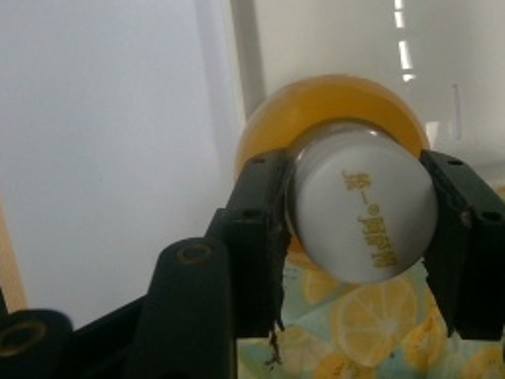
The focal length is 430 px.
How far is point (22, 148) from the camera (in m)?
0.244
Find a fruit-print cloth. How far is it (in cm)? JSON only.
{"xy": [366, 348], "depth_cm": 18.9}
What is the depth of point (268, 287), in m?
0.079
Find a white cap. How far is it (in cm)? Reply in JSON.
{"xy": [364, 205], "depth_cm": 8.9}
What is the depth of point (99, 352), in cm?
6.4
